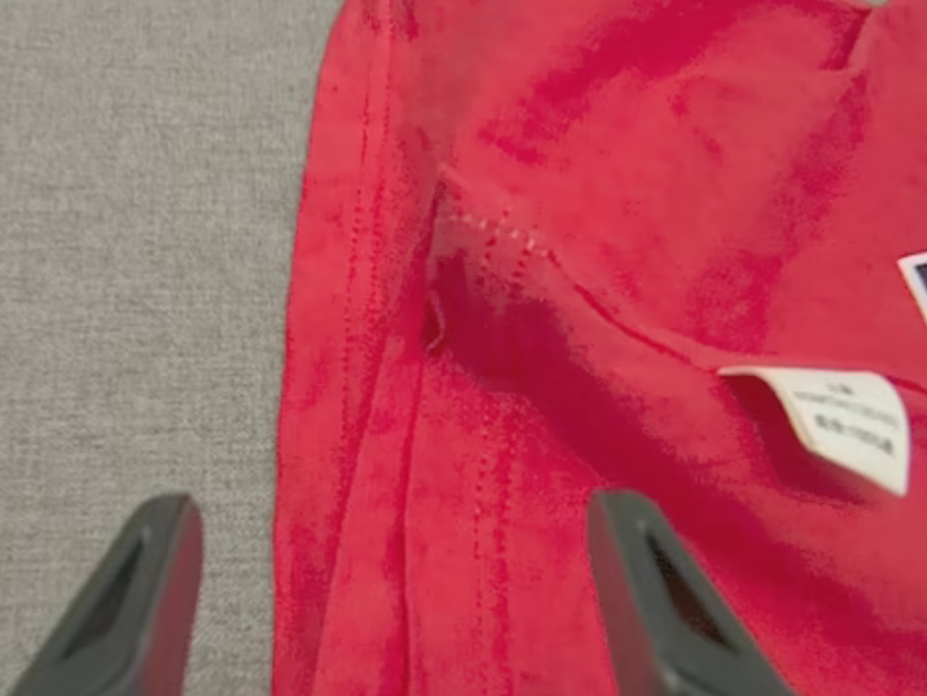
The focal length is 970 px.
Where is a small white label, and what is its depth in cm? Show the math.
Location: (835, 420)
Opposite edges: (748, 364), (909, 447)
Size in the image = √((909 − 748)² + (447 − 364)²) = 181 px
Physical size ≈ 2.9 cm
Depth = focal length × physical size / size in the image = 970 × 2.9 / 181 = 15.5 cm
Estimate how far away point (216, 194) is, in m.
0.205
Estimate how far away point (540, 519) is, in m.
0.156
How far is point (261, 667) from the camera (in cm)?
15.3
